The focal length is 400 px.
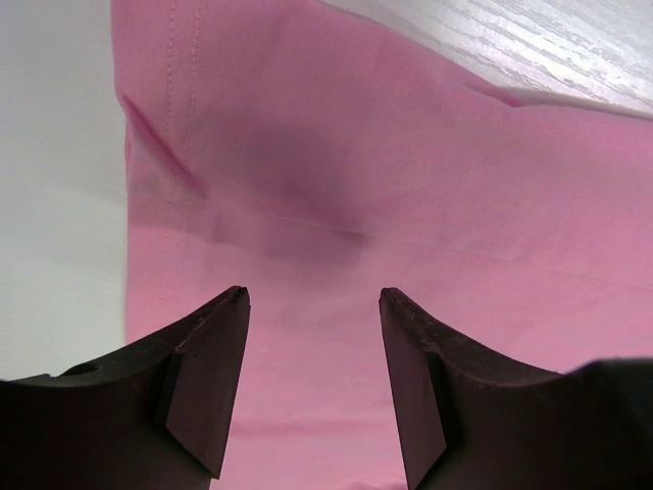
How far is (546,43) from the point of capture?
4.81 inches

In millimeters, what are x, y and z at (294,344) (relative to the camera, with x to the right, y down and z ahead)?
(-18, 47, 202)

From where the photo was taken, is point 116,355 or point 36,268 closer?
point 116,355

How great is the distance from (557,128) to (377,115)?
0.062m

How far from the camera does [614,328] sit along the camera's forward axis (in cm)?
19.1

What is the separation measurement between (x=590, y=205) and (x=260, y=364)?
0.553 feet

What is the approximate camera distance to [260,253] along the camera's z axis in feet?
0.559

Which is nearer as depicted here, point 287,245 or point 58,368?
point 287,245

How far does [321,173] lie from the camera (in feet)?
0.487

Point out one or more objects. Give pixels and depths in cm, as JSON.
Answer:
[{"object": "pink cloth", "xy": [408, 184], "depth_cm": 15.0}]

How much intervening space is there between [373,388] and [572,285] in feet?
0.374

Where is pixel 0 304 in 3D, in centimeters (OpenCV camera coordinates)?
(-15.8, 2.6, 18.9)

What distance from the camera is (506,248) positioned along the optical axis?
0.543ft

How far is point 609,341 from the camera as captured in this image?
197 millimetres

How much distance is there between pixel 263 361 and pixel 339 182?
110mm

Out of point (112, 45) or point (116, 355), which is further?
point (112, 45)

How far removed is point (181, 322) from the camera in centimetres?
10.6

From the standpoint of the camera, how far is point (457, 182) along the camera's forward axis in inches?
5.86
